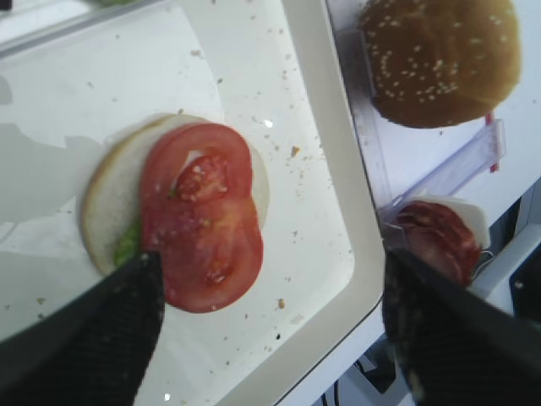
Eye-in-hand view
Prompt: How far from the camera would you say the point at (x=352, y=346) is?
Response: 32.4 cm

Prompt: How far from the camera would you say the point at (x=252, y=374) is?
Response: 26.7 cm

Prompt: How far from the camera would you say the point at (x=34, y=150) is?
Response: 17.5 cm

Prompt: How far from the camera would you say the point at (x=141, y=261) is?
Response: 10.7 cm

